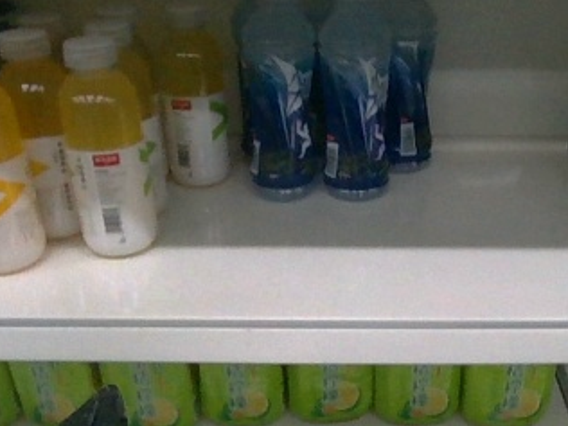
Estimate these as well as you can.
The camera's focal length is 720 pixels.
Between the surface at (489, 153) and the surface at (119, 236), what's closest to the camera? Use a full sentence.
Answer: Of the two, the surface at (489, 153) and the surface at (119, 236), the one nearest the camera is the surface at (119, 236).
Guess how far the surface at (322, 337) is from the lens. In centimetres, please. Use a full sentence.
Answer: The surface at (322, 337) has a depth from the camera of 55.3 cm.
Which one is closer to the lens, the surface at (126, 178) or the surface at (457, 168), in this image? Use a full sentence.
Answer: Between the surface at (126, 178) and the surface at (457, 168), the one that comes first in depth is the surface at (126, 178).
camera to the surface at (381, 367) distance pls
In centimetres, please. Use a full sentence.
Answer: The depth of the surface at (381, 367) is 76.9 cm.
What is the true 3D distance from the surface at (457, 168) to the surface at (119, 236), in centimetres? Use a full sentence.
Answer: Measured in 3D, the distance from the surface at (457, 168) to the surface at (119, 236) is 37.9 cm.
